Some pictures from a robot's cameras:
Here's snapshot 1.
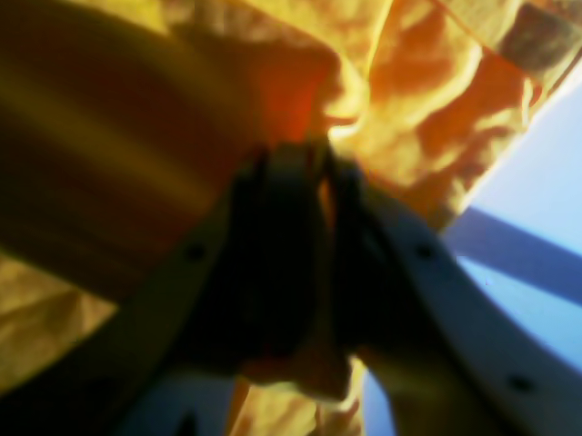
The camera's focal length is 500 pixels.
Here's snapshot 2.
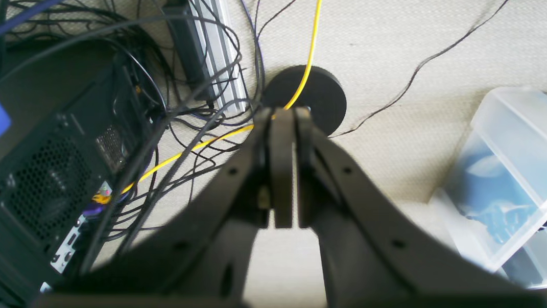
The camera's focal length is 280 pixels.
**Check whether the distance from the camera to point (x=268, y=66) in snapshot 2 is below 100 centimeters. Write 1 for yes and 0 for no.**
1

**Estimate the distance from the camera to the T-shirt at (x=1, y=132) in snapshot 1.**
13.9 centimeters

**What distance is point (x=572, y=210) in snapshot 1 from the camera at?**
18.8 centimeters

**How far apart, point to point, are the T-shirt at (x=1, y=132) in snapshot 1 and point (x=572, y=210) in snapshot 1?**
19.5 centimeters

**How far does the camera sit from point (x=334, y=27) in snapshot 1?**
13.3 centimeters

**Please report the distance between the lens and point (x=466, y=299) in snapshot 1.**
7.0 centimeters

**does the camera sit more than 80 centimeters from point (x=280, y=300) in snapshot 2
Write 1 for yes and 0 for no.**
1

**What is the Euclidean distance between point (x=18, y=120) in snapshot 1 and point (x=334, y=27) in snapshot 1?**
9.0 centimeters

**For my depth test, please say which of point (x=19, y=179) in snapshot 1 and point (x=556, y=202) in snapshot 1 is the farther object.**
Point (x=556, y=202) in snapshot 1

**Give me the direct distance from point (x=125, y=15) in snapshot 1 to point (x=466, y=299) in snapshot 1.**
11.4 centimeters

